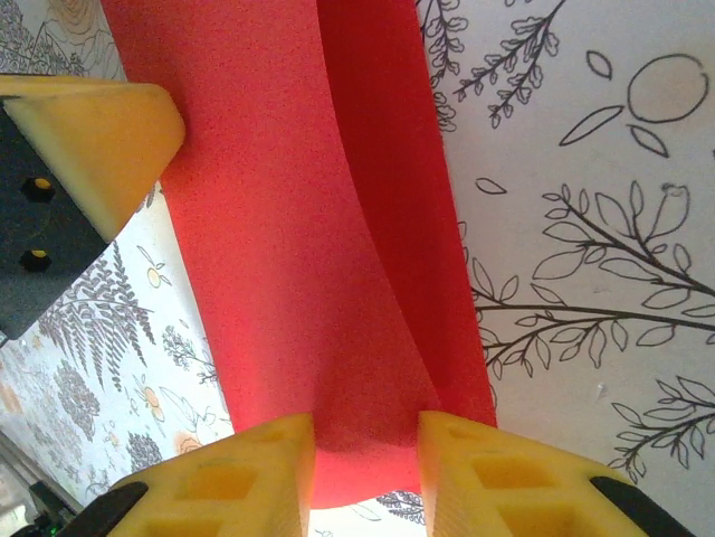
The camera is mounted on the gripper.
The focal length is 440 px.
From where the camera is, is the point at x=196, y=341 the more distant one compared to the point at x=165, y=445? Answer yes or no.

No.

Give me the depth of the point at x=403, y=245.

8.9cm.

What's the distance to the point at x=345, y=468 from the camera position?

11.3cm.

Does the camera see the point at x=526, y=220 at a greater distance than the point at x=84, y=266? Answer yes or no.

No.

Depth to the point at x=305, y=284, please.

10.8cm.

